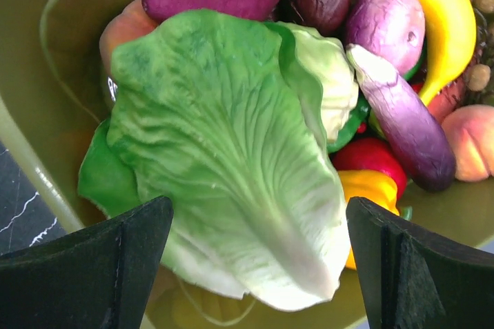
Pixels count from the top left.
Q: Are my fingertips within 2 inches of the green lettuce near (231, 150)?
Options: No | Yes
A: Yes
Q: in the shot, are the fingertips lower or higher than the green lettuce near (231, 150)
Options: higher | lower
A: lower
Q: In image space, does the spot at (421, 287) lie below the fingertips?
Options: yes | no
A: yes
